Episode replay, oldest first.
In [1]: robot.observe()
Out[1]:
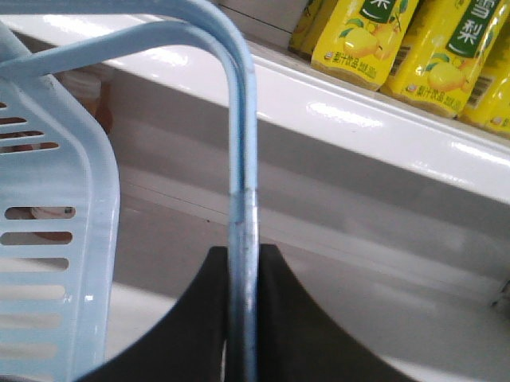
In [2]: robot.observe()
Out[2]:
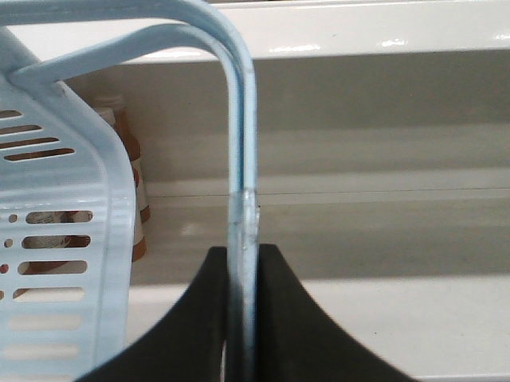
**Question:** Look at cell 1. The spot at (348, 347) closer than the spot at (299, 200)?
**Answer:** Yes

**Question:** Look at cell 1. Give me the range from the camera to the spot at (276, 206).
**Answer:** 605 mm

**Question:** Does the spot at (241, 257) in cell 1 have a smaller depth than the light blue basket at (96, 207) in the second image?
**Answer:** Yes

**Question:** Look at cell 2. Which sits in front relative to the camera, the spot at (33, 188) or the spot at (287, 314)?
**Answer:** The spot at (287, 314)

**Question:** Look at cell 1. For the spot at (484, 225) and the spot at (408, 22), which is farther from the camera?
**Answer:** The spot at (484, 225)

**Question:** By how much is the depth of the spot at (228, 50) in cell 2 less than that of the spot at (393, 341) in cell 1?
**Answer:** 408 mm

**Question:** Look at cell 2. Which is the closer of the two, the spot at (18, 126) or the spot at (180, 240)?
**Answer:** The spot at (18, 126)

